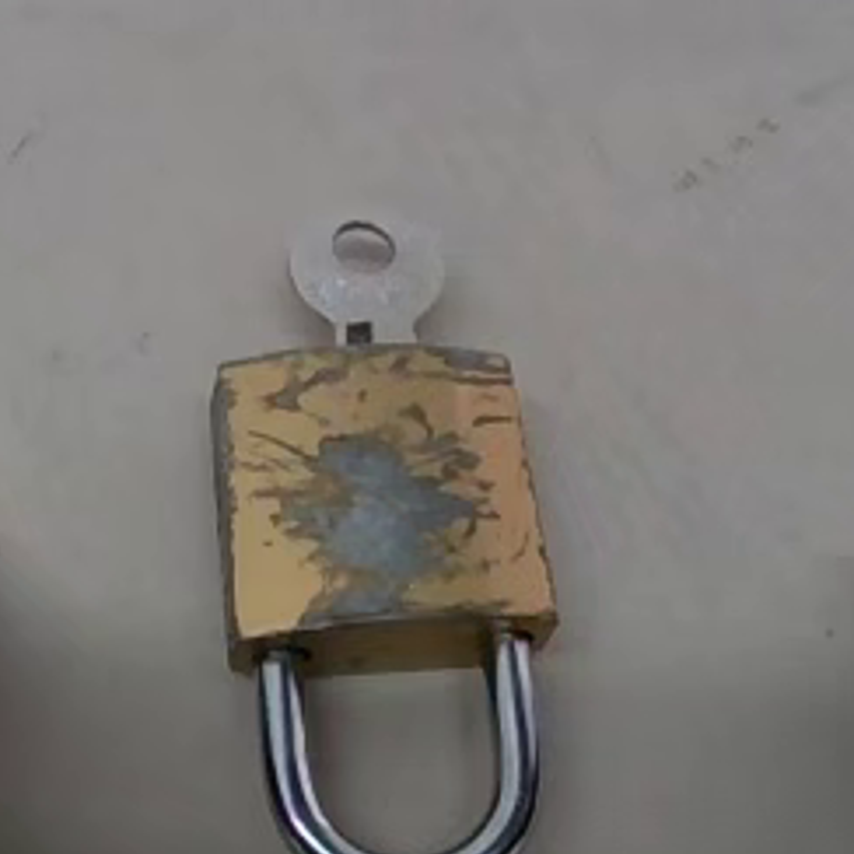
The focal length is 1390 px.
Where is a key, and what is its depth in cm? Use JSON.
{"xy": [365, 281], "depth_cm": 11.2}
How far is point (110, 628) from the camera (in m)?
0.10
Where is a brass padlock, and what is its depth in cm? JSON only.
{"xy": [386, 533], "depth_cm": 9.7}
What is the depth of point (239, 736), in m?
0.10
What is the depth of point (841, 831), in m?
0.10
